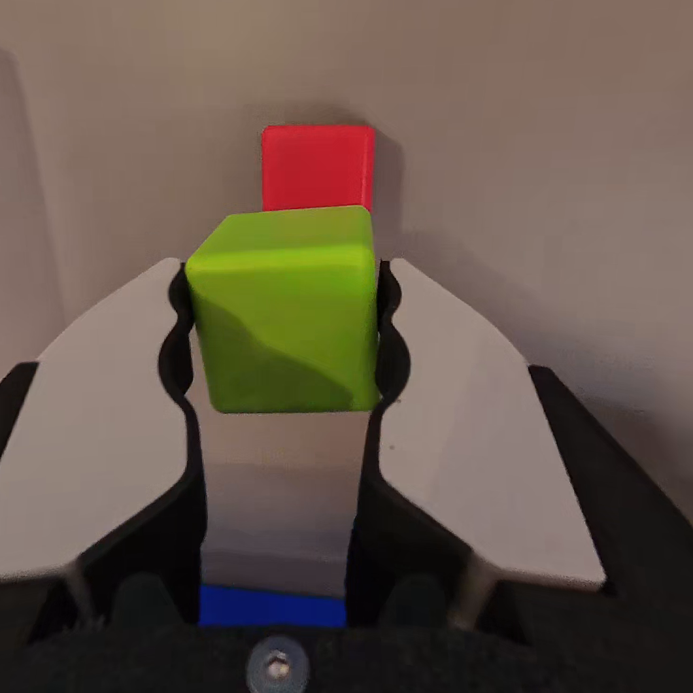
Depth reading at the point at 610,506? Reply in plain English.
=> The depth is 75 millimetres.
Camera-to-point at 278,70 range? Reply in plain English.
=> It's about 214 millimetres away.
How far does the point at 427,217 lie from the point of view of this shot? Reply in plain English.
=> 235 millimetres, roughly.
